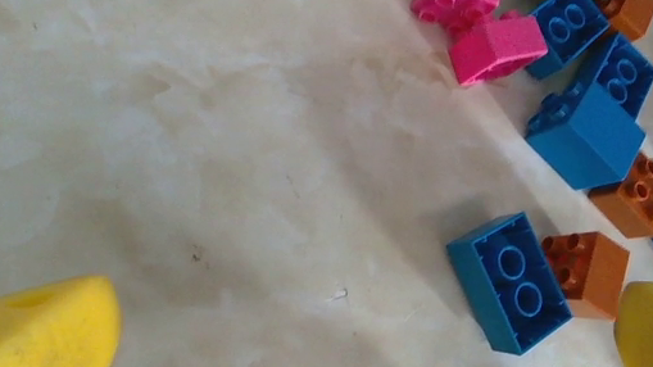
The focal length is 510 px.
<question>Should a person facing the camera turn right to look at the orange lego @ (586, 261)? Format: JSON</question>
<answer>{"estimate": "no"}</answer>
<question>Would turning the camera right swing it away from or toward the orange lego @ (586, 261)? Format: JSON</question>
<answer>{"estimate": "toward"}</answer>
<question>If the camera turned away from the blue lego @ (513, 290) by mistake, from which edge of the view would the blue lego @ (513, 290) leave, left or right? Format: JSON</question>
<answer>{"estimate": "right"}</answer>
